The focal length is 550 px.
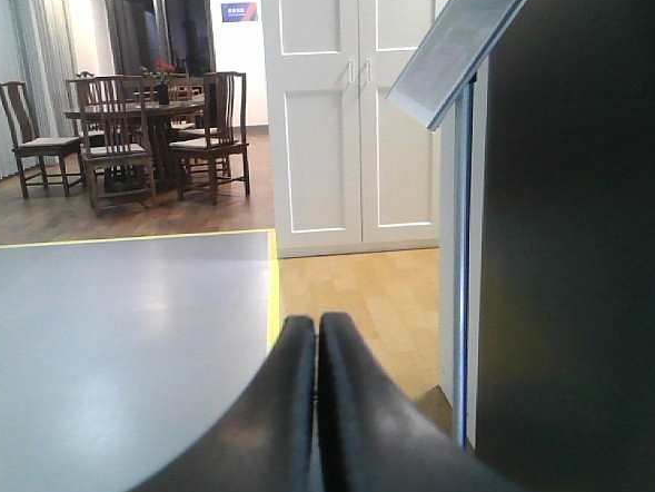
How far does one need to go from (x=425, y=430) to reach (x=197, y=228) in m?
3.268

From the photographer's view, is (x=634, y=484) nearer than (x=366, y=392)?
No

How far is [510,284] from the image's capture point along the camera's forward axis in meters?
1.036

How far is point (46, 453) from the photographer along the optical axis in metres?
1.560

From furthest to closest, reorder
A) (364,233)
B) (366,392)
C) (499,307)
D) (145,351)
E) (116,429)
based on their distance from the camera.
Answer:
(364,233)
(145,351)
(116,429)
(499,307)
(366,392)

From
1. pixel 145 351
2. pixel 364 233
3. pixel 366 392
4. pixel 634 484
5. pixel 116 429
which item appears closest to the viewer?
pixel 366 392

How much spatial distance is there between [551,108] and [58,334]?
202.9cm

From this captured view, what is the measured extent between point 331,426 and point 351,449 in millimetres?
23

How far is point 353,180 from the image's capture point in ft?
8.681

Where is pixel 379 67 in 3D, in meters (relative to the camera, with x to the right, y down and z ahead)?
(0.238, -0.816, 2.468)

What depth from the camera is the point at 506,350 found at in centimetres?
109.1

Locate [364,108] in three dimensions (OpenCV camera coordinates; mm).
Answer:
(170, -642, 2527)

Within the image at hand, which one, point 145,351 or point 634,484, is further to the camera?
point 145,351

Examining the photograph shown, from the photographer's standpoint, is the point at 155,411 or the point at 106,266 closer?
the point at 155,411

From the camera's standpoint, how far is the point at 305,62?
7.967 feet

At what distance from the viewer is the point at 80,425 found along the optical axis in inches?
65.63

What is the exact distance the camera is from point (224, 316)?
221.1cm

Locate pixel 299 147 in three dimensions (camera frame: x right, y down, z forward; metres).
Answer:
(-0.133, -0.466, 2.561)

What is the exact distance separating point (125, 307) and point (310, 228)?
928 millimetres

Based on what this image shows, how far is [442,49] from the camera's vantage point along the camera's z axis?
74.2 centimetres

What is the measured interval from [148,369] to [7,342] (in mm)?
663

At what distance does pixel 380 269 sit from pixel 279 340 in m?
2.453

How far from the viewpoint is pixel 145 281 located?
8.607 feet
